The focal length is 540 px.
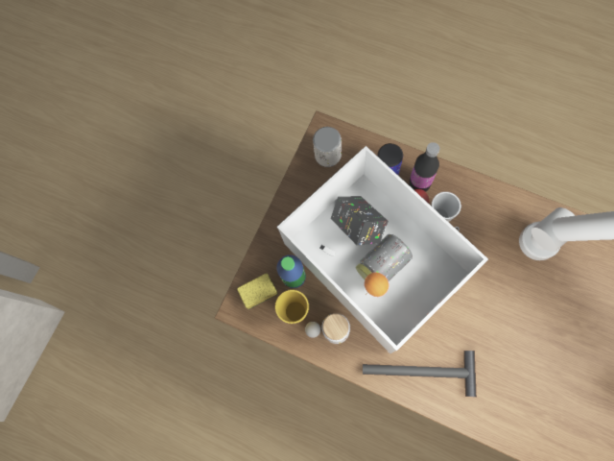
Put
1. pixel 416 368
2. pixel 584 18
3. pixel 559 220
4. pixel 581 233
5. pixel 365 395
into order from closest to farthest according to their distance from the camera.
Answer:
1. pixel 581 233
2. pixel 559 220
3. pixel 416 368
4. pixel 365 395
5. pixel 584 18

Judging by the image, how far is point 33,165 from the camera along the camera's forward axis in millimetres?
2409

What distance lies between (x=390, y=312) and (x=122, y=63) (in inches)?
72.94

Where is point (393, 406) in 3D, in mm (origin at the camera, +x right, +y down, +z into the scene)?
(329, 666, 2035)

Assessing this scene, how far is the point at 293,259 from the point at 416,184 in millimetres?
397

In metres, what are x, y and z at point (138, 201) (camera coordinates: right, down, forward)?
(-0.729, -0.127, 2.329)

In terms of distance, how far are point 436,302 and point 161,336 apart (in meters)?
1.23

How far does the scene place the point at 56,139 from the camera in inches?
95.92

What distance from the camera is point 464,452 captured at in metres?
1.98

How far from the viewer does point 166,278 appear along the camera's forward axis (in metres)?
2.23

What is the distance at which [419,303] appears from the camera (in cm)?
139.4

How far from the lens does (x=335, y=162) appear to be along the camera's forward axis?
1499 millimetres

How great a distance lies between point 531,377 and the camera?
133.1 centimetres

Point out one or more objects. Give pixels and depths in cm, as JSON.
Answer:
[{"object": "sponge", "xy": [257, 291], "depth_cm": 139.7}, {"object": "bottle", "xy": [291, 271], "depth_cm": 129.6}, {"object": "can", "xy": [327, 146], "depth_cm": 141.4}]

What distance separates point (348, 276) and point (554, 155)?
132.6cm

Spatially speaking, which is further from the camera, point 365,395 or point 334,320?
point 365,395

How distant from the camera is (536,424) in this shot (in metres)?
1.30

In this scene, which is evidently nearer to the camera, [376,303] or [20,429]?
[376,303]
